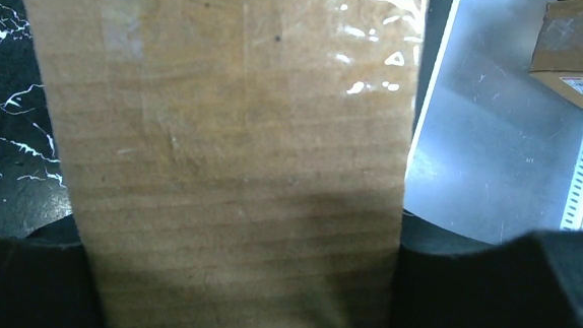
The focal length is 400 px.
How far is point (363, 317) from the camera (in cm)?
6.9
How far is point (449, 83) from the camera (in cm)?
48.8
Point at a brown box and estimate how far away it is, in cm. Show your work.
Location: (557, 65)
Edges: (557, 2), (557, 91)
Size in pixels = 91 - 2 = 89 px
Physical size ≈ 12.6 cm
Distance from the camera = focal length × physical size / size in pixels = 400 × 12.6 / 89 = 56.6 cm
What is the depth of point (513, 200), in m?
0.551
